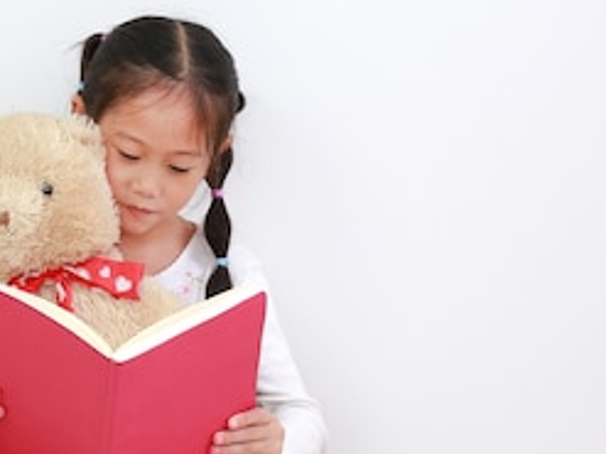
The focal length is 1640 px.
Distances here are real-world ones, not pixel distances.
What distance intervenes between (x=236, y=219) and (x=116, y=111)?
30 centimetres

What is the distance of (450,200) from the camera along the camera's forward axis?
80.1 inches

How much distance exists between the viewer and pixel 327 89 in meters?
1.99

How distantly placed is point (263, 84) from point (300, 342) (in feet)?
1.04

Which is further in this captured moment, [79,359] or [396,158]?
[396,158]

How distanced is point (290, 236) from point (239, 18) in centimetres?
27

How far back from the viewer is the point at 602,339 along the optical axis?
208cm

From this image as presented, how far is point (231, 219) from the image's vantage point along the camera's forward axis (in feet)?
6.53

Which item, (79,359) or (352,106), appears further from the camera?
(352,106)

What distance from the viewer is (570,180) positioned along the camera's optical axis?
2052mm

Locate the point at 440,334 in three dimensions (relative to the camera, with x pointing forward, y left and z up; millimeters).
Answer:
(2051, -169, -134)

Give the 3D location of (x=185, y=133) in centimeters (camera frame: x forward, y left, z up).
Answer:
(174, 12, 10)

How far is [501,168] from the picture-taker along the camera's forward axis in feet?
6.68

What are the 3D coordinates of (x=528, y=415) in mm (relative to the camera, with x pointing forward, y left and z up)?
(2078, -281, -236)

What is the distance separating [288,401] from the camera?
1836 mm

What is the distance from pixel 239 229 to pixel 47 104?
27cm

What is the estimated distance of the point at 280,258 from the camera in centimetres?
201

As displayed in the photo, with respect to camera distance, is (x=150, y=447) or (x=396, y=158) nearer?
(x=150, y=447)

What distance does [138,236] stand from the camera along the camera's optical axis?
1872 millimetres

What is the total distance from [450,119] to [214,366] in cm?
58

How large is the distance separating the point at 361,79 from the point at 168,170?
13.4 inches
